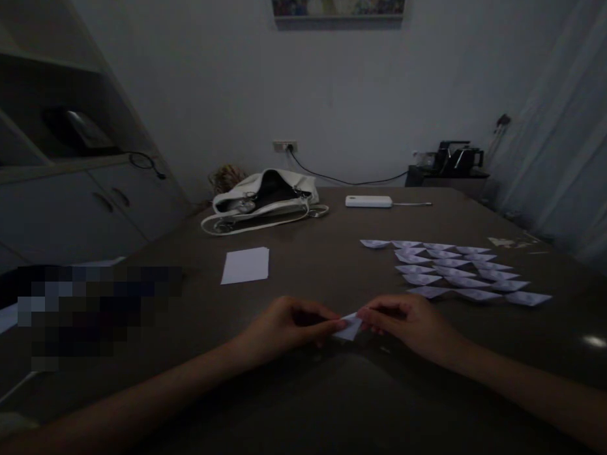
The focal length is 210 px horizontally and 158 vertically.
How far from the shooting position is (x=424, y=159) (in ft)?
3.897

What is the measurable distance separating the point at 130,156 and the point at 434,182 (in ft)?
5.094

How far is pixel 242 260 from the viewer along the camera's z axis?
1.415 ft

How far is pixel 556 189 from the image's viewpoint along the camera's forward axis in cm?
81.2

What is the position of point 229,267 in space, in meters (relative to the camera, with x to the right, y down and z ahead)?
(-0.132, 0.098, 0.415)

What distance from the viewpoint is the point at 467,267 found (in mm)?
317

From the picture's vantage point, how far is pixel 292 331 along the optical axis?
0.709 feet

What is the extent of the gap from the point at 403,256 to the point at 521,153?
1.393m

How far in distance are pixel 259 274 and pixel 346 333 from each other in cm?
20.7

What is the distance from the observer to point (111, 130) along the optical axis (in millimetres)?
1103

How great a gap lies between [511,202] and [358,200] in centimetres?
115.2

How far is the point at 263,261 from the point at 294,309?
0.662ft

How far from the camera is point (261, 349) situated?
0.207m

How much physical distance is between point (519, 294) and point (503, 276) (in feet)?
0.142

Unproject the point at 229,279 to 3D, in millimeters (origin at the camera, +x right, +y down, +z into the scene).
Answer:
(-123, 119, 386)

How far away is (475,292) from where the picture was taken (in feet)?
0.879

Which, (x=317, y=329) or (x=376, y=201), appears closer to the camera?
(x=317, y=329)

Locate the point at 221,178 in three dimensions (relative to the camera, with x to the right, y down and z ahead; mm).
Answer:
(-498, -413, 1439)

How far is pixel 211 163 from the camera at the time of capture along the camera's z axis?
1696mm
